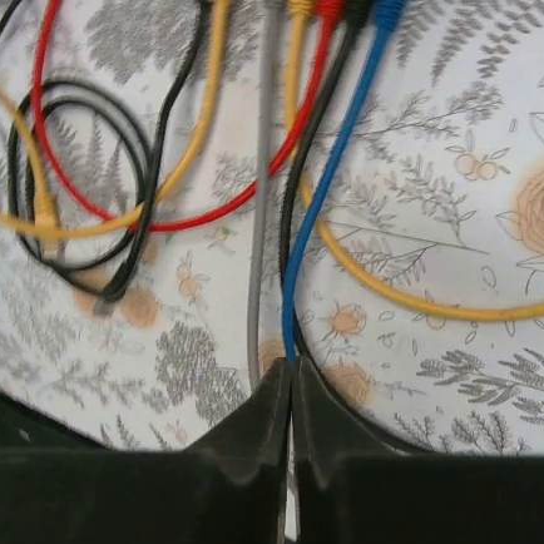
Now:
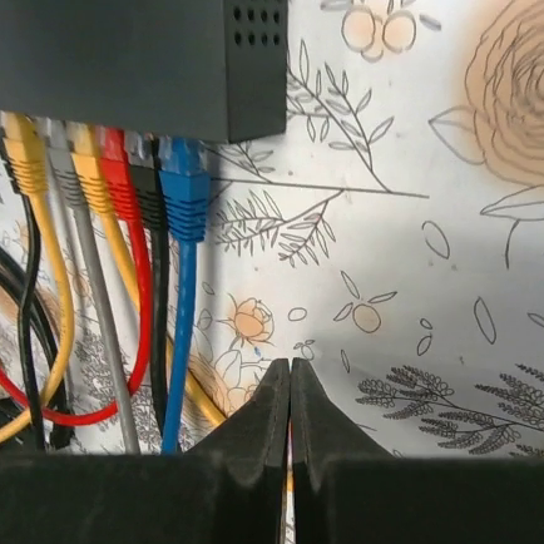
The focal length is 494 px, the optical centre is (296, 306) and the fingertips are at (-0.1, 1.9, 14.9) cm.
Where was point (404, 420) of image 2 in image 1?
[448, 385]
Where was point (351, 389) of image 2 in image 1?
[415, 366]
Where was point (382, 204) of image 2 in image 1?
[460, 254]
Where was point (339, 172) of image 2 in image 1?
[437, 233]
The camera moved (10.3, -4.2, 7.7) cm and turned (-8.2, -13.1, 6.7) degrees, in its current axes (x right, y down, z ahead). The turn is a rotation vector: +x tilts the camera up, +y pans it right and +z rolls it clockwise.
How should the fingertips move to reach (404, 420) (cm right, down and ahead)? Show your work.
Match in image 1: (448, 385)
Lens distortion: small
Corrected for the turn = (448, 385) rotated by (8.2, 13.1, -6.7) degrees = (586, 291)
Disparity in x = 586 − 404 = 182 px
Pixels from centre = 586 − 296 = 290 px
Depth = (focal length × move right − pixels from centre × move ahead) / disparity = (494 × 10.3 − 290 × 7.7) / 182 = (5088.2 − 2233) / 182 = 2855.2 / 182 = 15.7 cm
Right of the camera = (x − centre x) × depth / focal length = (404 − 296) × 15.7 / 494 = 3.4 cm
Down from the camera = (y − centre y) × depth / focal length = (420 − 306) × 15.7 / 494 = 3.6 cm
Offset = (right, down, depth) − fingertips = (3.4, 3.6, 15.7) − (-0.1, 1.9, 14.9) = (3.5, 1.7, 0.8) cm
If I closed now, would that point be between the fingertips? maybe
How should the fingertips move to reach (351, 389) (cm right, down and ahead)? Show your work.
Match in image 1: (415, 366)
Lens distortion: small
Corrected for the turn = (415, 366) rotated by (8.2, 13.1, -6.7) degrees = (545, 275)
Disparity in x = 545 − 351 = 194 px
Pixels from centre = 545 − 296 = 249 px
Depth = (focal length × move right − pixels from centre × move ahead) / disparity = (494 × 10.3 − 249 × 7.7) / 194 = (5088.2 − 1917.3) / 194 = 3170.9 / 194 = 16.3 cm
Right of the camera = (x − centre x) × depth / focal length = (351 − 296) × 16.3 / 494 = 1.8 cm
Down from the camera = (y − centre y) × depth / focal length = (389 − 306) × 16.3 / 494 = 2.7 cm
Offset = (right, down, depth) − fingertips = (1.8, 2.7, 16.3) − (-0.1, 1.9, 14.9) = (1.9, 0.8, 1.4) cm
If I closed now, would that point be between the fingertips? maybe
